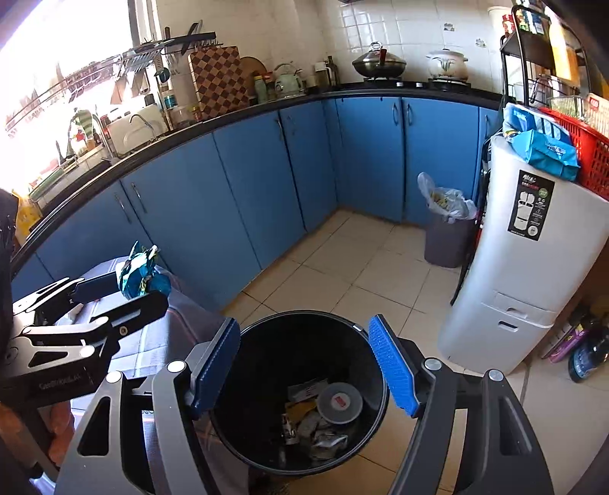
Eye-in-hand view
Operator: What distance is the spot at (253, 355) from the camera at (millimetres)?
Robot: Its depth is about 336 mm.
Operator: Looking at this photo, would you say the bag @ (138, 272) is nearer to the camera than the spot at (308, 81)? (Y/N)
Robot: Y
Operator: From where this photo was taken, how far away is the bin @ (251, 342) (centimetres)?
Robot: The camera is 32.0 cm from the bin @ (251, 342).
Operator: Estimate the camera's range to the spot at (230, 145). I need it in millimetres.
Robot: Depth: 799 mm.
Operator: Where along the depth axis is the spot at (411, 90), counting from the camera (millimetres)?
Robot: 783 mm from the camera.
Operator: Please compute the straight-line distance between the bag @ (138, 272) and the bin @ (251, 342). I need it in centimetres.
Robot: Looks like 23.0 cm.
